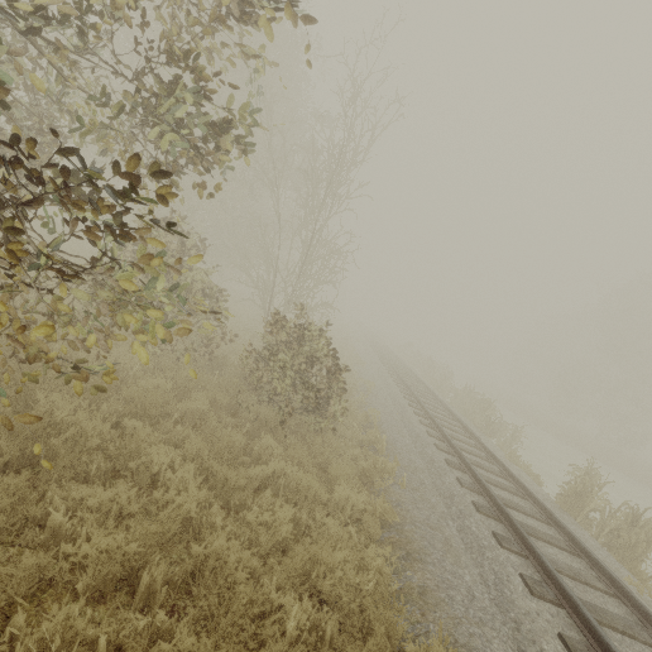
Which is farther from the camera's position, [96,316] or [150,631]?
[96,316]

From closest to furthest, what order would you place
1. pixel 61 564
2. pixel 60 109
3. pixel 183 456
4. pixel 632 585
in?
1. pixel 61 564
2. pixel 183 456
3. pixel 60 109
4. pixel 632 585

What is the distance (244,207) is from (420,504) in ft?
67.4

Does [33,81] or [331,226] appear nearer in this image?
[33,81]

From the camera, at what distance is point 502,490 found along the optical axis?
8.90 metres

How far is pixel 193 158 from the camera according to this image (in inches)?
191

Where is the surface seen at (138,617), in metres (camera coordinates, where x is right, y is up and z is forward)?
(-1.54, -2.40, 3.18)

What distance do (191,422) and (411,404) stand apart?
8.88 metres

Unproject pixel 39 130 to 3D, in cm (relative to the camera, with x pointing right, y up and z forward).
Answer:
(-468, 316, 683)

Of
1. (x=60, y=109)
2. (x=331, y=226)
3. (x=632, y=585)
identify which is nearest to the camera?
(x=60, y=109)

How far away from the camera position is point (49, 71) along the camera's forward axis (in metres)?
5.01

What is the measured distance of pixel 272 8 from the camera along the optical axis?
3.73m

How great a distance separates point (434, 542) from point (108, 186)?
5738 millimetres

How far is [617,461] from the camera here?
98.0ft

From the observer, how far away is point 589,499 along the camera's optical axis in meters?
10.2

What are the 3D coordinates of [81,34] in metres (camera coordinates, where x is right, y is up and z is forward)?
(-2.27, 2.69, 3.93)

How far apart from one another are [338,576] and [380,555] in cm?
103

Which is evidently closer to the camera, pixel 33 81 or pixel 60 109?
pixel 33 81

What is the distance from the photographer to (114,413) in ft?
19.2

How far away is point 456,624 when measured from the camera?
4090mm
